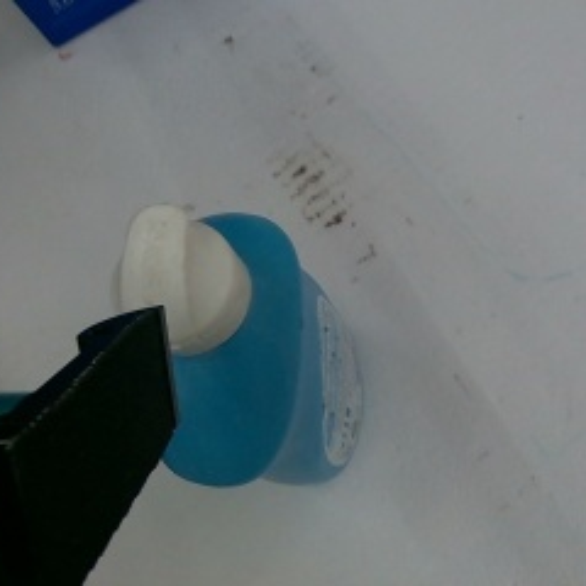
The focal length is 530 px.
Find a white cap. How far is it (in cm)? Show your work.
Position in the image: (181, 272)
Edge pixels: (127, 235), (237, 324)
Size in the image = √((237 − 127)² + (324 − 235)²) = 141 px
True size ≈ 3.4 cm
Distance = focal length × true size ÷ size in the image = 530 × 3.4 ÷ 141 = 12.8 cm
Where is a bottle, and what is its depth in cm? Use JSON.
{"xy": [262, 345], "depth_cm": 14.9}
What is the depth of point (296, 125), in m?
0.370
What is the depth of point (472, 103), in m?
0.359
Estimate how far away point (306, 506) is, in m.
0.291
